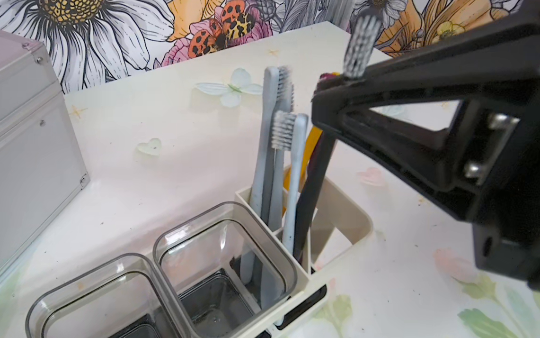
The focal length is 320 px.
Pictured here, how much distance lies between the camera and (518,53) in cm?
12.1

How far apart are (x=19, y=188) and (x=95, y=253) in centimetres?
9.2

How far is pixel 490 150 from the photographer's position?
0.136 m

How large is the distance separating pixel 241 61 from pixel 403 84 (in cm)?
51.2

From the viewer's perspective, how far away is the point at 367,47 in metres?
0.148

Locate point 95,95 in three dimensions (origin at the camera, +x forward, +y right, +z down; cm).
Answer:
(47.2, -27.6, -10.8)

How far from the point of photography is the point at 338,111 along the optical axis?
158mm

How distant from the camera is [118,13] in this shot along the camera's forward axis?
476mm

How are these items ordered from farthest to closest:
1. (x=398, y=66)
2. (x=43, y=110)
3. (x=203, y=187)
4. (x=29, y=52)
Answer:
(x=203, y=187) → (x=43, y=110) → (x=29, y=52) → (x=398, y=66)

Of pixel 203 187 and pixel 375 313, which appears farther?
pixel 203 187

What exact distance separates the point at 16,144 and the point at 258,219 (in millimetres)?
219

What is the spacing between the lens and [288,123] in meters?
0.194

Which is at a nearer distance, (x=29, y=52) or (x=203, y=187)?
(x=29, y=52)

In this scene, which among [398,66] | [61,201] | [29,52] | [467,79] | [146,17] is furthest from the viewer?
[146,17]

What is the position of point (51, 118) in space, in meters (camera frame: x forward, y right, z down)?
(0.274, -0.206, -0.045)

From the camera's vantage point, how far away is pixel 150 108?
475 millimetres

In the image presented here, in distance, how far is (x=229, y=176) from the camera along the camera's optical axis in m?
0.408

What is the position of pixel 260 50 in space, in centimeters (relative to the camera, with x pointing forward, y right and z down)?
(65.2, -2.6, -21.4)

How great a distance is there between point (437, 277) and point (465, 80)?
0.960 feet

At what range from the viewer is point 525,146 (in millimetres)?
124

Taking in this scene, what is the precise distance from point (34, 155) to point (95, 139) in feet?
0.487

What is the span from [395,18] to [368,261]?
21.93 inches

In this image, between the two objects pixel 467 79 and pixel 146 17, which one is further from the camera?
pixel 146 17
